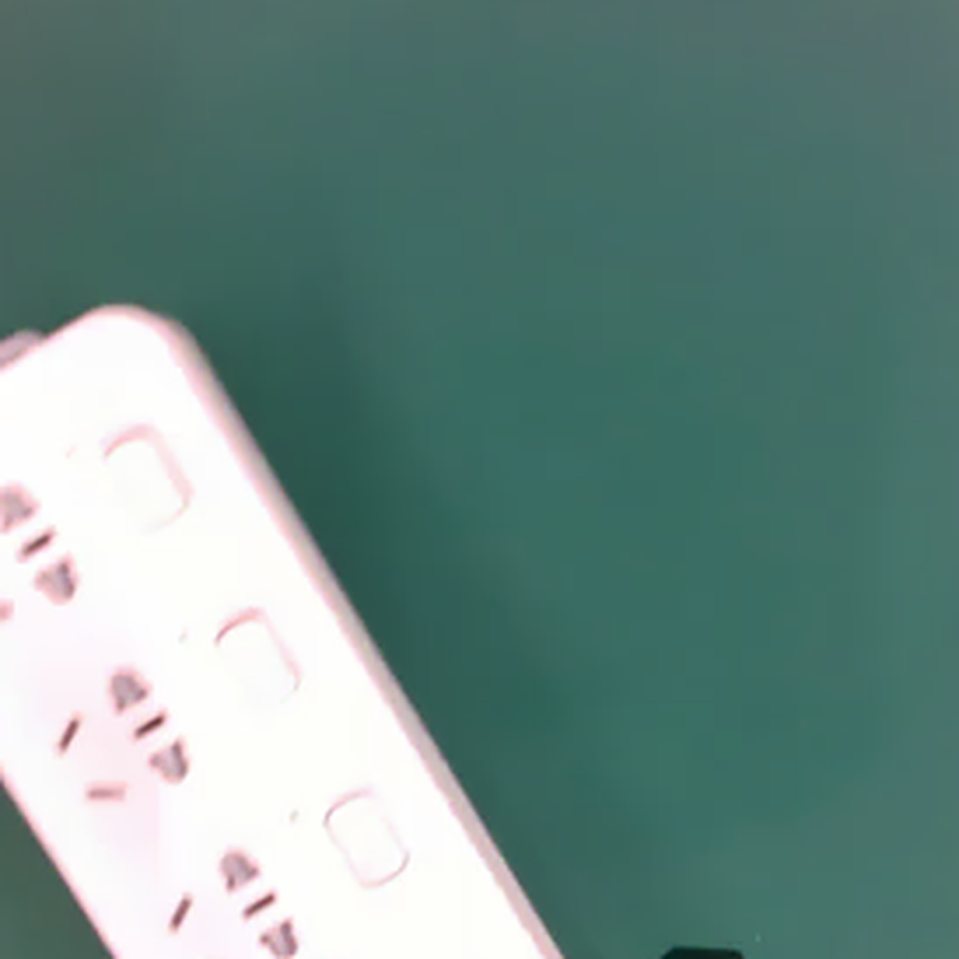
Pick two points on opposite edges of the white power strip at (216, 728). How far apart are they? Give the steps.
Physical size ≈ 7.7 cm
Opposite edges: (39, 835), (366, 639)
Apparent size = √((366 − 39)² + (835 − 639)²) = 381 px
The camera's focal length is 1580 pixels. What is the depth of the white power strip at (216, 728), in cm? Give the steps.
Depth = focal length × physical size / apparent size = 1580 × 7.7 / 381 = 31.9 cm
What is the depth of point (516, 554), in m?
0.34
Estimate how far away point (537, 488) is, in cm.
33.9
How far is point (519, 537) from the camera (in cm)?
33.9
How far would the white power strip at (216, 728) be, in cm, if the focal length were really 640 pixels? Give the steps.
Depth = focal length × physical size / apparent size = 640 × 7.7 / 381 = 12.9 cm
